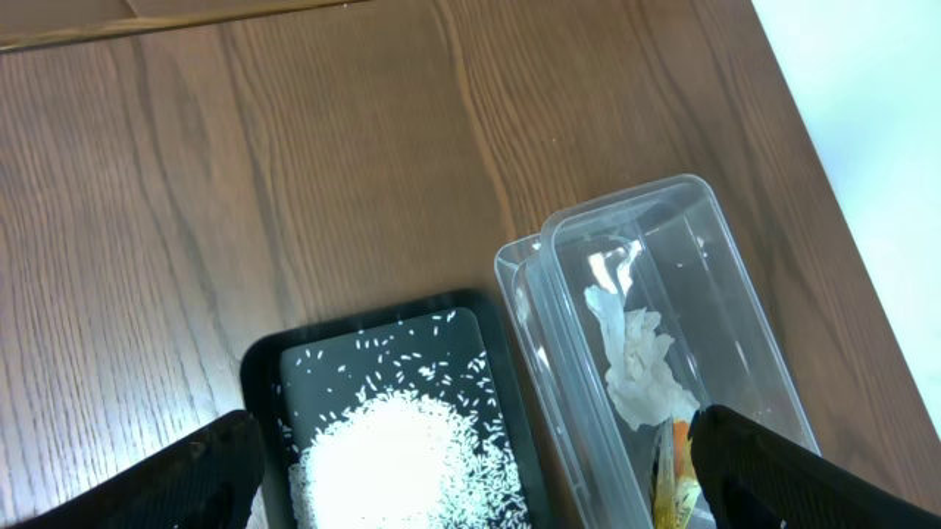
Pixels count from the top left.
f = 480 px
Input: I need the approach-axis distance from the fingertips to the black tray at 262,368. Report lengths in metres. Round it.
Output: 0.22
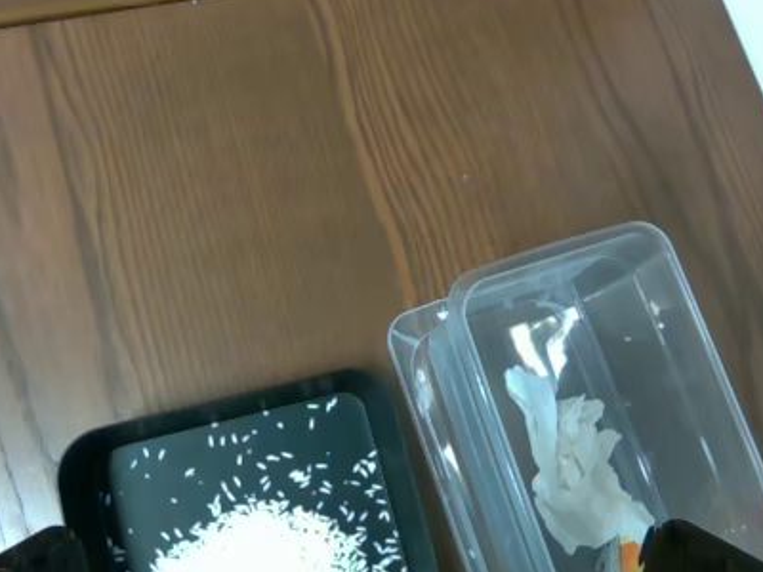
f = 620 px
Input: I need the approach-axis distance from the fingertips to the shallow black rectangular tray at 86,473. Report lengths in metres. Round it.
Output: 0.22
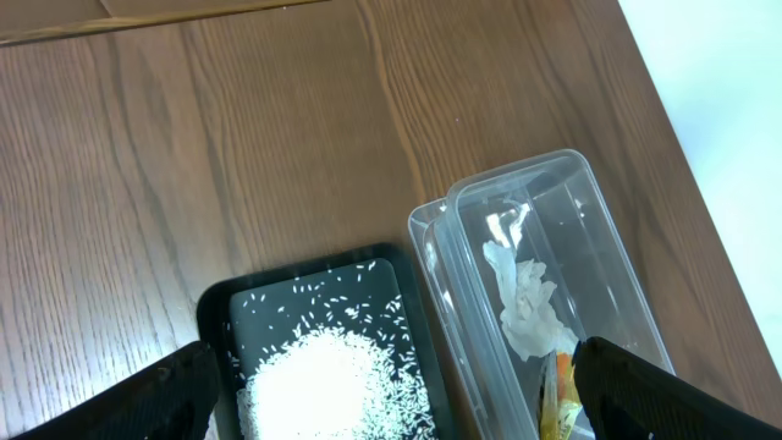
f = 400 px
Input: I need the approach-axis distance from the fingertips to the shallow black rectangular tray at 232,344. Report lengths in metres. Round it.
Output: 0.20
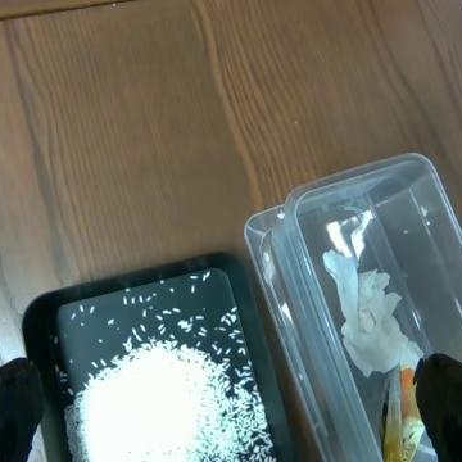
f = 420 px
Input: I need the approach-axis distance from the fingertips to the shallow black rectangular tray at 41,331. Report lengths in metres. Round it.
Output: 0.21
